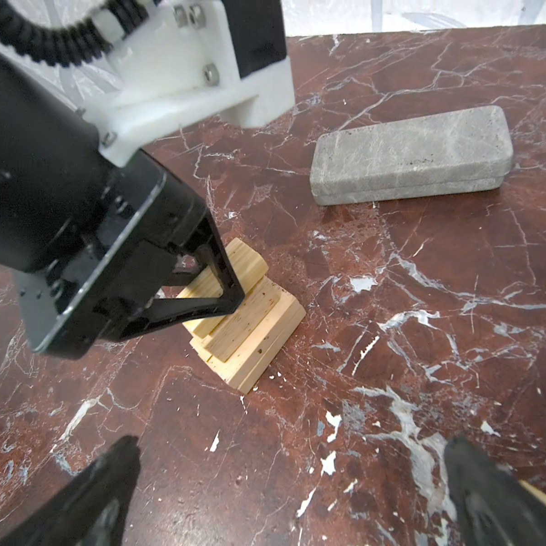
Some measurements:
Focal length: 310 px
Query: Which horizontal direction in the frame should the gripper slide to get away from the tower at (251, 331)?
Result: Right
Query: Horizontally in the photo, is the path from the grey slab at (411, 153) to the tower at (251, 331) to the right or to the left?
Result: Left
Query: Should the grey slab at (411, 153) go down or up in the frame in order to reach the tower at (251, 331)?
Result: Down
